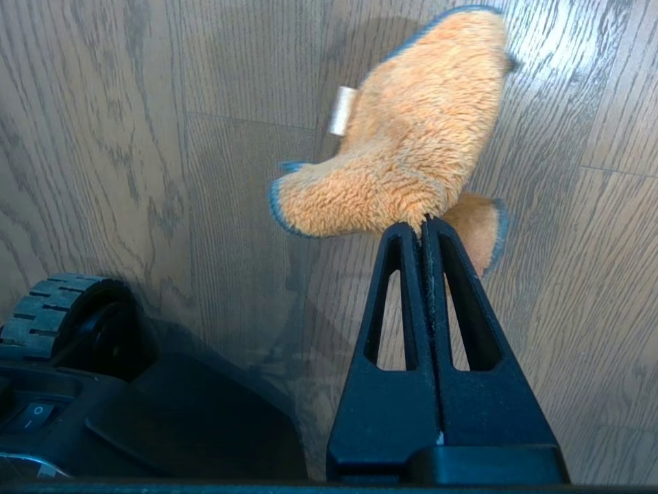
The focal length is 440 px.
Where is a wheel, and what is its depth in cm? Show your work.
Pixel: (68, 296)
Edges: (36, 285), (72, 336)
Apparent span = √((72 - 36)² + (336 - 285)²) = 62 px
Actual span ≈ 6.5 cm
Distance from the camera = focal length × actual span / apparent span = 440 × 6.5 / 62 = 46.1 cm
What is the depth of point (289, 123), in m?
0.45
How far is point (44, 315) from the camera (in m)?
0.43
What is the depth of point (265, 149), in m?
0.46
